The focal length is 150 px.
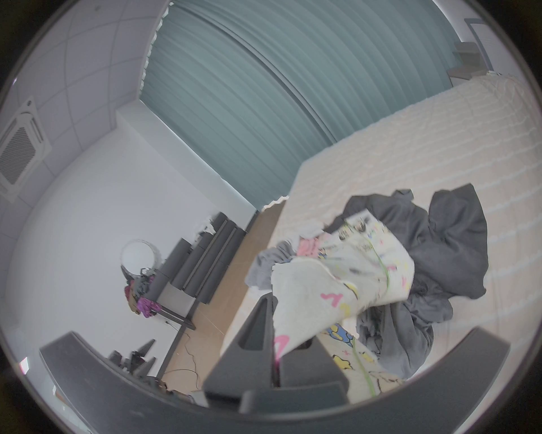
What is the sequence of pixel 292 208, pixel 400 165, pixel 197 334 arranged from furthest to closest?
pixel 197 334
pixel 292 208
pixel 400 165

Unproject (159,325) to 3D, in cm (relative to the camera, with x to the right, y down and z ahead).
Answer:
(-144.8, 141.8, 133.0)

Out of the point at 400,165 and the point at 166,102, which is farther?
the point at 166,102

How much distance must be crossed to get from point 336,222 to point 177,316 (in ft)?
7.156

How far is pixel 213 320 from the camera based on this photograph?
136.3 cm

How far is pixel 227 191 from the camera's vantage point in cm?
221.9

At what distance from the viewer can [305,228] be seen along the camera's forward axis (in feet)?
1.890

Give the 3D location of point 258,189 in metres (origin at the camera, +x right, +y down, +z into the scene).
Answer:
(-0.179, -0.416, 2.183)

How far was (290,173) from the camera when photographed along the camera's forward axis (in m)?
1.796

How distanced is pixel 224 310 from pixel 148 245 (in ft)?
4.313

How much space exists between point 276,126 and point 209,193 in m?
1.302

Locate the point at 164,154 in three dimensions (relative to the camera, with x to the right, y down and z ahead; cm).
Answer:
(-148.7, -88.2, 167.7)

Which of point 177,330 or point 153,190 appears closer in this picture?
point 177,330

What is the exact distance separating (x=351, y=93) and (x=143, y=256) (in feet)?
9.464

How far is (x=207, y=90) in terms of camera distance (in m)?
1.237

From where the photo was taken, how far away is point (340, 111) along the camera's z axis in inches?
41.58

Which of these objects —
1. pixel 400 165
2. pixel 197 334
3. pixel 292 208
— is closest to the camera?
pixel 400 165

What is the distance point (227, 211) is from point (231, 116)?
1.294 metres

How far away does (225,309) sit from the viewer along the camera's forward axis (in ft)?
4.466

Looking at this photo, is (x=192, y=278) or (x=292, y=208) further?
(x=192, y=278)

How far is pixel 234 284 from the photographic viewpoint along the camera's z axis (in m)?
1.557

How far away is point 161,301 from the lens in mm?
1457

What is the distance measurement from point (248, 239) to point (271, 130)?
147.2 centimetres
